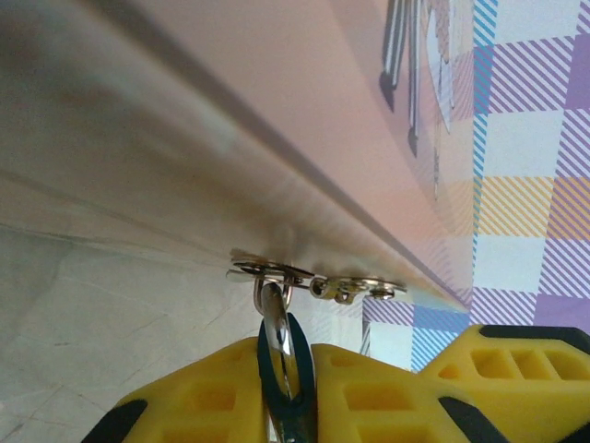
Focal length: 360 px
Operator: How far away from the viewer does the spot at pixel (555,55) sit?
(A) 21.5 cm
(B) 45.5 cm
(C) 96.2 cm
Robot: B
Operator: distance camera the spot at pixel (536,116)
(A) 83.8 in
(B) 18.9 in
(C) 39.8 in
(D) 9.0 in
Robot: B
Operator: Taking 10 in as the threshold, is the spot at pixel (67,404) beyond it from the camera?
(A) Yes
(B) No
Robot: B
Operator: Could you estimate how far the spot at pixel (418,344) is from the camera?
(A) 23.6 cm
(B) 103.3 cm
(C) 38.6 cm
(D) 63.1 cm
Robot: D
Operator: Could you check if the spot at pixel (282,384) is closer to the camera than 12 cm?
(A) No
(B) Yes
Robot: B
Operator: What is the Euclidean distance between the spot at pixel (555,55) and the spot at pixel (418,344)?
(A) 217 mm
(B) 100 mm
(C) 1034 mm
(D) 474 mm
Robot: D
